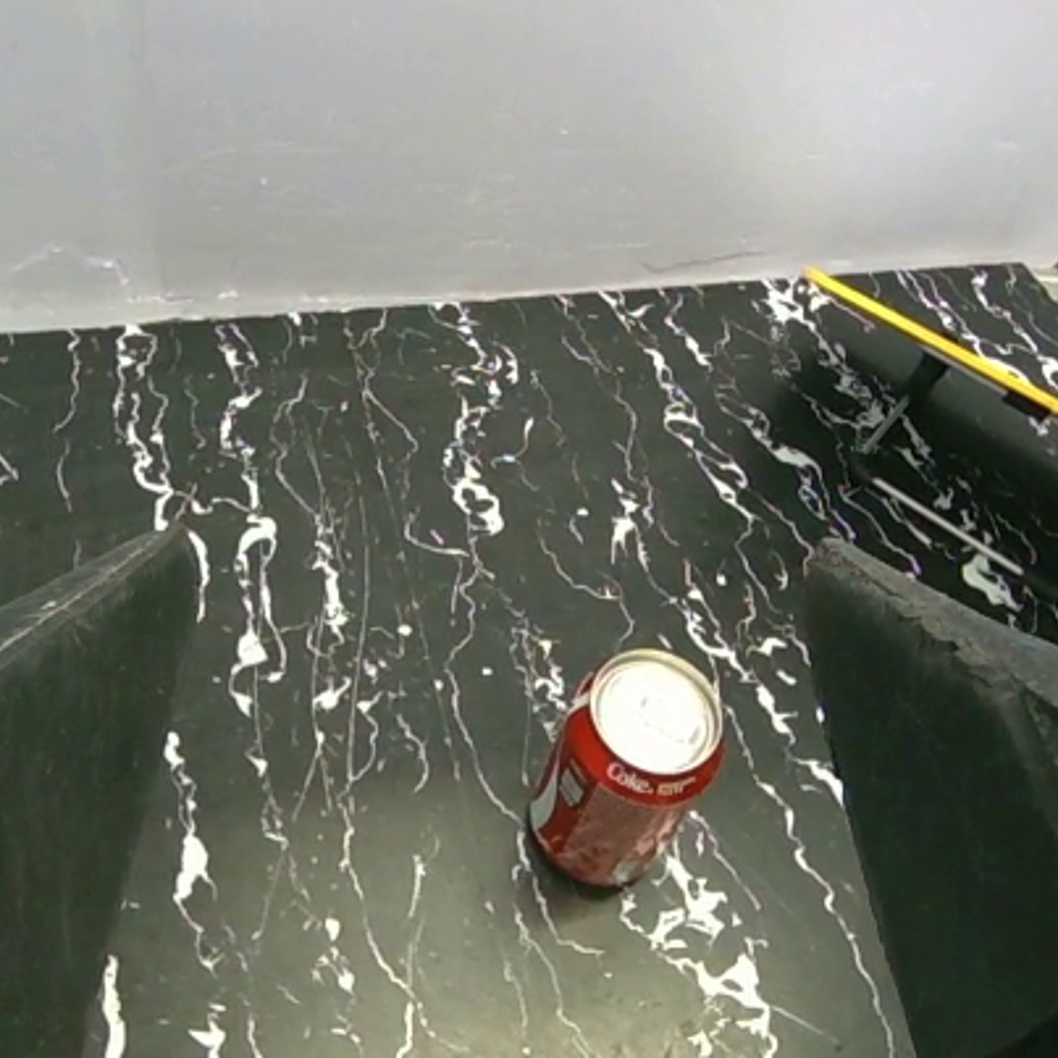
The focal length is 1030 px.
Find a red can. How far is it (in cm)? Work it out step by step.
Position in the image: (639, 749)
Opposite edges: (561, 736), (692, 801)
Apparent span = sqrt((692 - 561)^2 + (801 - 736)^2) = 146 px
Real span ≈ 5.7 cm
Distance = focal length * real span / apparent span = 1030 * 5.7 / 146 = 40.2 cm
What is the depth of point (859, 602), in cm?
12.6
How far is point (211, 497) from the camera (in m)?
0.583
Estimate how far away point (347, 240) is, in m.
0.684
